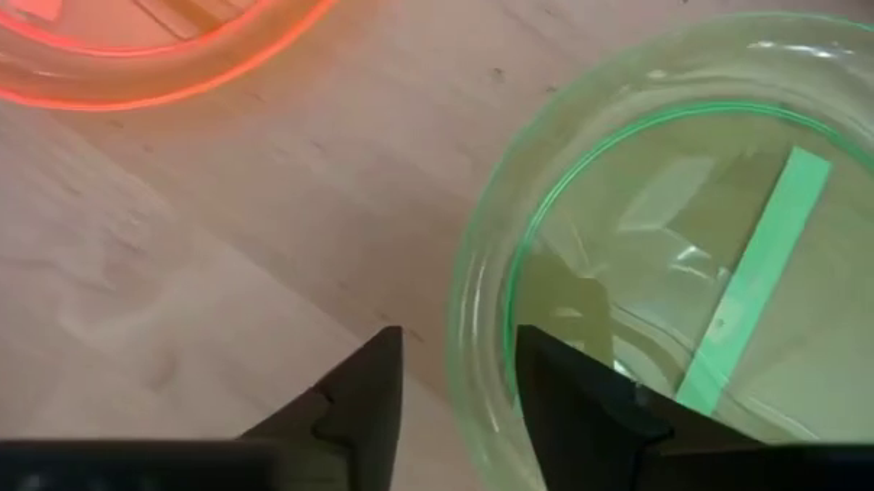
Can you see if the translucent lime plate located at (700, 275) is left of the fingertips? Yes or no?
no

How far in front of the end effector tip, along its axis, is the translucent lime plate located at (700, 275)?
1.2 in.

